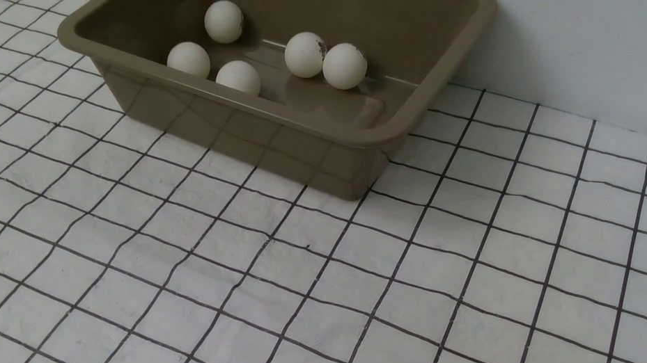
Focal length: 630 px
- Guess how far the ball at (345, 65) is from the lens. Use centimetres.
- ~58.1 cm
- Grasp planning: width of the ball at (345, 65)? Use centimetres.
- ~4.0 cm
